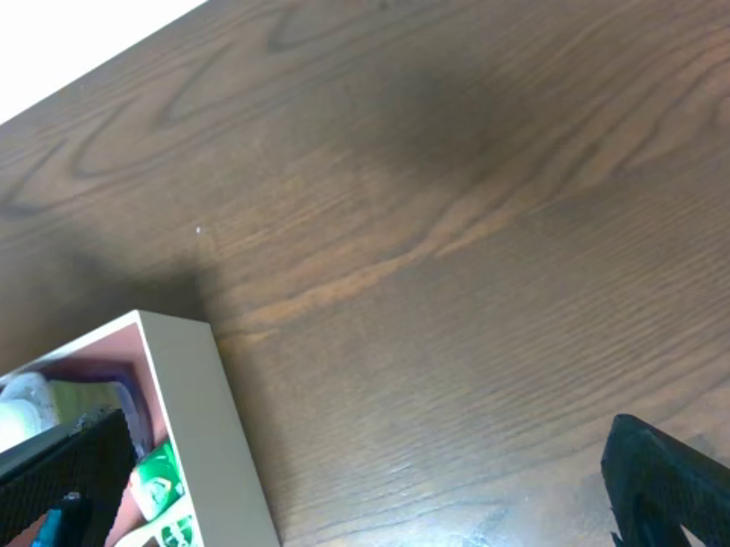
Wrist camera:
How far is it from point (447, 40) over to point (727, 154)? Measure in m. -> approx 0.229 m
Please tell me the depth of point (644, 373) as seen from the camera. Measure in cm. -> Roughly 33.1 cm.
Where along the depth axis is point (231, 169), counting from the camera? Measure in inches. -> Maybe 17.6 in.
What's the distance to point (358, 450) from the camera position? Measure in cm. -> About 36.8 cm from the camera.
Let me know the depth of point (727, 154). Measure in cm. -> Somewhere near 34.5 cm.
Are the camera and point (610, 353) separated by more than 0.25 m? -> yes
